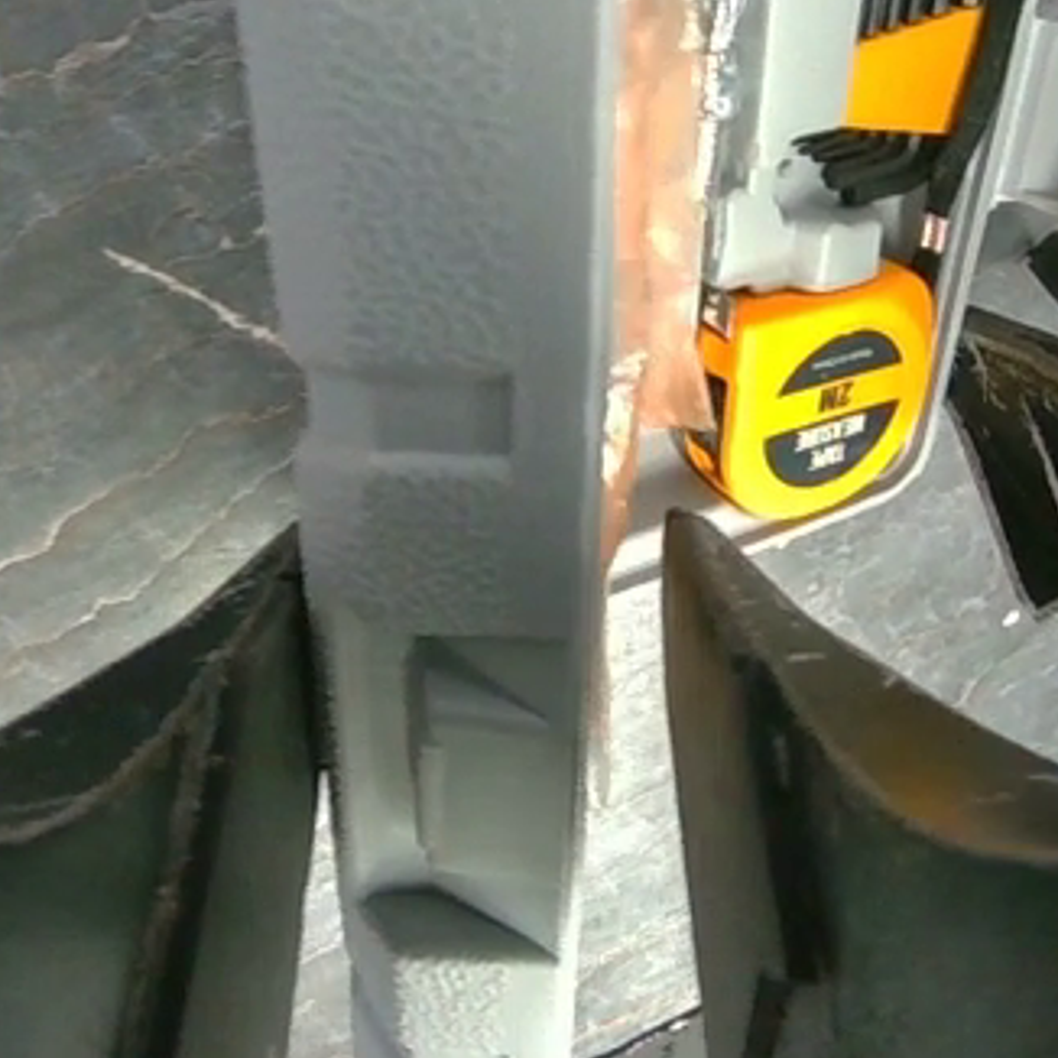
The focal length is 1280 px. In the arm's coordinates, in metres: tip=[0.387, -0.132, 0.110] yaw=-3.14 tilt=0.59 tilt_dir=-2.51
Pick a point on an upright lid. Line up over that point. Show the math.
Upright lid: pixel (417, 183)
Going straight down, the gripper lands at: (234, 242)
Offset right in the picture ≈ -0.021 m (as if seen from straight overhead; perspective puts the point's pixel right of the landing spot)
Offset up in the picture ≈ 0.058 m
Picture right, in the arm's axes = (cos(yaw), sin(yaw)) = (cos(-3.14), sin(-3.14)) = (-1.000, -0.002)
Picture up, in the arm's axes = (-sin(yaw), cos(yaw)) = (0.002, -1.000)
Move = offset right · picture right + offset up · picture up = -0.021 · (-1.000, -0.002) + 0.058 · (0.002, -1.000) = (0.021, -0.058) m
New position = tip + move = (0.387, -0.132) + (0.021, -0.058) = (0.408, -0.190) m
Distance to move = √(0.021² + (-0.058)²) = 0.062 m
Lined up before the move (within 0.02 m)? 0.062 ≥ 0.02, so no
